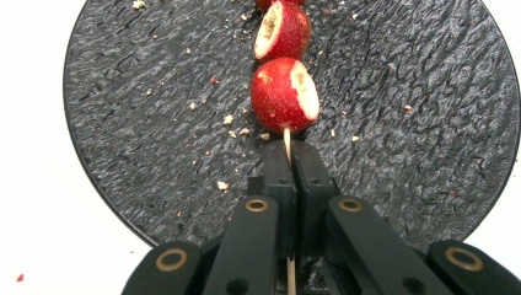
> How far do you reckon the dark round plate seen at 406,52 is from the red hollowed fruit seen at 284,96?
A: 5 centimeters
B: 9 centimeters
B
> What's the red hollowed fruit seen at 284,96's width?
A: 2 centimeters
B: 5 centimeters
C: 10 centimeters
A
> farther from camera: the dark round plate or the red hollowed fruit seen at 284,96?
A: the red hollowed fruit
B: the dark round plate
B
